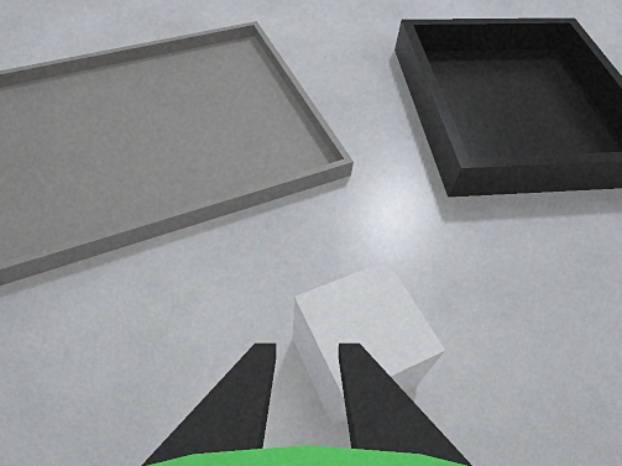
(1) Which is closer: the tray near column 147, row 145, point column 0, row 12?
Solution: the tray near column 147, row 145
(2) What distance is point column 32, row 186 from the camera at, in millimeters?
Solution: about 257 mm
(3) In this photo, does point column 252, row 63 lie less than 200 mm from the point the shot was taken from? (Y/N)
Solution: N
